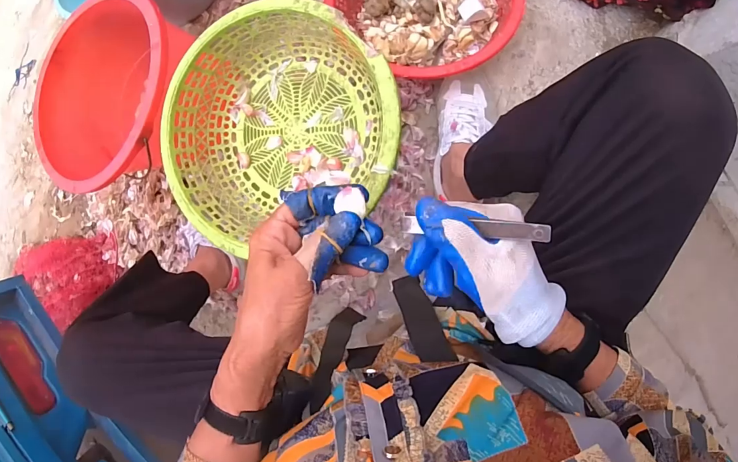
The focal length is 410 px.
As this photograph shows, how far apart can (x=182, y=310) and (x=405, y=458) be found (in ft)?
1.61

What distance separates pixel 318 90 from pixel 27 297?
67.4 centimetres

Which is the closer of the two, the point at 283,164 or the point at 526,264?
the point at 526,264

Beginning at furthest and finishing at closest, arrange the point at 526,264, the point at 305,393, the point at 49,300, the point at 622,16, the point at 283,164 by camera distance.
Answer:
the point at 49,300
the point at 622,16
the point at 283,164
the point at 305,393
the point at 526,264

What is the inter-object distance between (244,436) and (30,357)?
0.57 meters

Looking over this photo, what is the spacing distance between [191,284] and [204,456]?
16.19 inches

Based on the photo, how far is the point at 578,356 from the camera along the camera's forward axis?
27.2cm

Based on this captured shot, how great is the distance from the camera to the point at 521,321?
27.3 centimetres

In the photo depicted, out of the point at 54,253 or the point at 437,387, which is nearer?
the point at 437,387

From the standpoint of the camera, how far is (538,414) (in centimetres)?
22.4

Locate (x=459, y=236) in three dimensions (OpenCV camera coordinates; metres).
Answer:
(0.060, 0.003, 0.269)

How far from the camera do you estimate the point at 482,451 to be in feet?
0.72

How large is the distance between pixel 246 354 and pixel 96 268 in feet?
3.04

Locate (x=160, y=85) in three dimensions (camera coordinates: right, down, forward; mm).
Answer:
(-311, -235, 543)

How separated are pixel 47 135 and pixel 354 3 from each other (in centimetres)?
70.4

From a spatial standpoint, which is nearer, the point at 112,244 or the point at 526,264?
the point at 526,264

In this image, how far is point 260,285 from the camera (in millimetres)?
297

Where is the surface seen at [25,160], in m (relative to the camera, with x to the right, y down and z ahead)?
(-1.170, -0.299, 1.030)

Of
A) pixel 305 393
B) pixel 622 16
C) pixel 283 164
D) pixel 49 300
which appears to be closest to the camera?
pixel 305 393

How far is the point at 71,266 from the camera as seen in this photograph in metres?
0.90

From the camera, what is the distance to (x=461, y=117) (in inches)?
25.06

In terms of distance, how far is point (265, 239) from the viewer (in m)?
0.32

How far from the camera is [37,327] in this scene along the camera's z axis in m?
0.58
